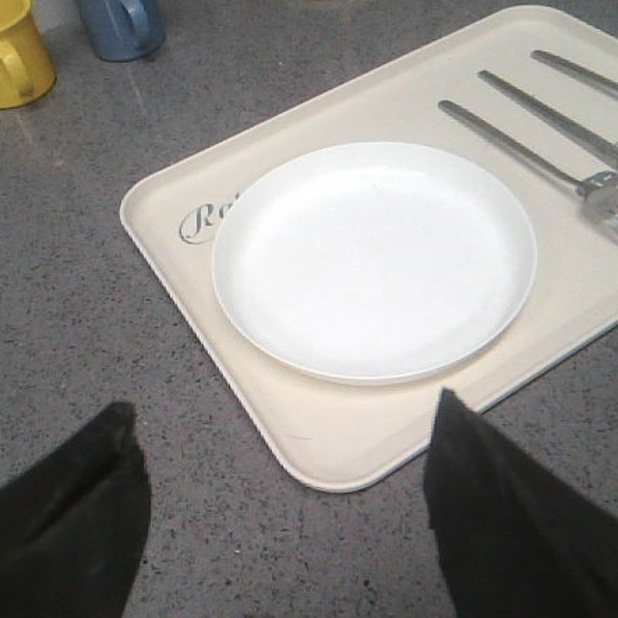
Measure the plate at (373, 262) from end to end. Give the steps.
Physical span ~ 18.2 cm
Edges: (212, 262), (534, 262)
Apparent span = 534 - 212 = 322 px
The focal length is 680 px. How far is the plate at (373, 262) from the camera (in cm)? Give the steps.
Distance = focal length * physical span / apparent span = 680 * 18.2 / 322 = 38.4 cm
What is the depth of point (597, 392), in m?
0.340
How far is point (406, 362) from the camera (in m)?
0.359
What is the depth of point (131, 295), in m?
0.419
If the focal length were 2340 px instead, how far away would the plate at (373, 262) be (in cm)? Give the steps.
Distance = focal length * physical span / apparent span = 2340 * 18.2 / 322 = 132.3 cm
